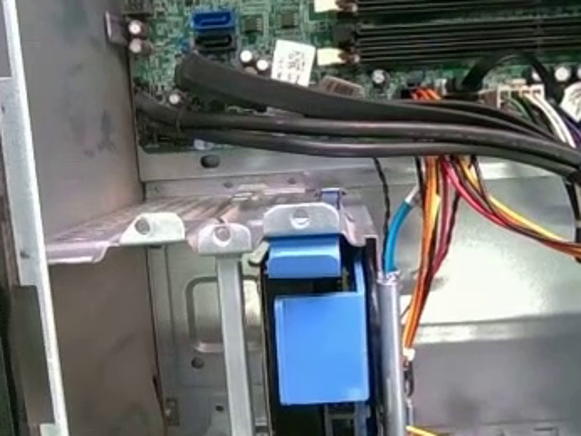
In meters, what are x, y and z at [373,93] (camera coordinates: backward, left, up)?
(-0.278, -0.035, 0.052)

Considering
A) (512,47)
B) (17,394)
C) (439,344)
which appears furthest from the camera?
(439,344)

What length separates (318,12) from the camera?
27.8 cm

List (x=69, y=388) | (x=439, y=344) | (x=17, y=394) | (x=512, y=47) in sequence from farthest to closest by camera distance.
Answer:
1. (x=439, y=344)
2. (x=512, y=47)
3. (x=69, y=388)
4. (x=17, y=394)

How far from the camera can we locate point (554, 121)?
242 millimetres

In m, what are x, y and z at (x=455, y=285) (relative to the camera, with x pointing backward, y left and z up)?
(-0.309, -0.078, -0.032)

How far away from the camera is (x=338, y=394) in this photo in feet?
0.510

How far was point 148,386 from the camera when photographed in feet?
0.969

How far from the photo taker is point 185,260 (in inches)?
12.30

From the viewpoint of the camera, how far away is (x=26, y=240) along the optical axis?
5.72 inches

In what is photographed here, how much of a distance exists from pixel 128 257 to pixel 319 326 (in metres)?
0.151

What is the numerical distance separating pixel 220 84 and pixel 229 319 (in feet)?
0.317

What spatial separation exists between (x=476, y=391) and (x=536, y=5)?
17.8 cm

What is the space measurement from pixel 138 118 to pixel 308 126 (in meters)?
0.099

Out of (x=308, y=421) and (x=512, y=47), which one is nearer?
(x=308, y=421)

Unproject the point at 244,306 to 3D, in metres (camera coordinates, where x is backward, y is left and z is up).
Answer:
(-0.159, 0.011, -0.021)

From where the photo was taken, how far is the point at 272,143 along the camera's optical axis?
0.225 meters

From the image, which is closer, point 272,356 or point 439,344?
point 272,356

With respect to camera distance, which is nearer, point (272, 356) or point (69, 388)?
point (272, 356)

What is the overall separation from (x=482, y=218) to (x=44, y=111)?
19.4cm

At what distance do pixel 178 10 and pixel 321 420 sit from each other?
0.631 feet

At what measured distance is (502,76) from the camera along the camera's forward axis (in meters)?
0.270

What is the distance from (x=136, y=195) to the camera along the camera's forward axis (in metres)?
0.300
